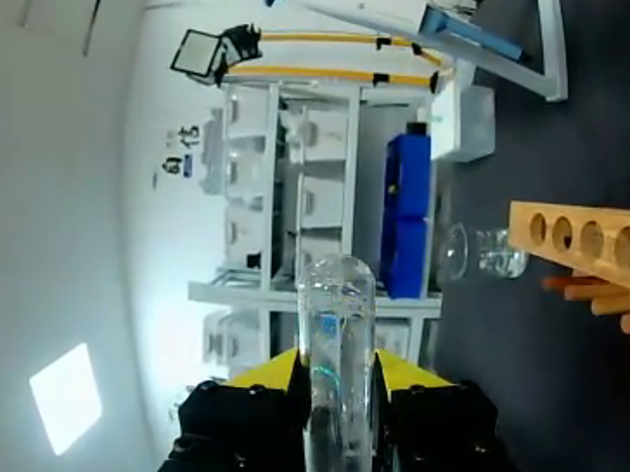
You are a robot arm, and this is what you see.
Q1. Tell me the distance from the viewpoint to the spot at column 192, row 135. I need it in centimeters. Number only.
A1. 239.6

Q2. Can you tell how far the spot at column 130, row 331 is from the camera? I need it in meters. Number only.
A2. 2.656

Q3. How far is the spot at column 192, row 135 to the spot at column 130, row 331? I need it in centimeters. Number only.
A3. 163.6

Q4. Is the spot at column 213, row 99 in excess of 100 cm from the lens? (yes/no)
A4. Yes.

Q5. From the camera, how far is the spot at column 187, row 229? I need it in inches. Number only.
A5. 98.3

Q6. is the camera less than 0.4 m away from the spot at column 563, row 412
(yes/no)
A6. Yes.

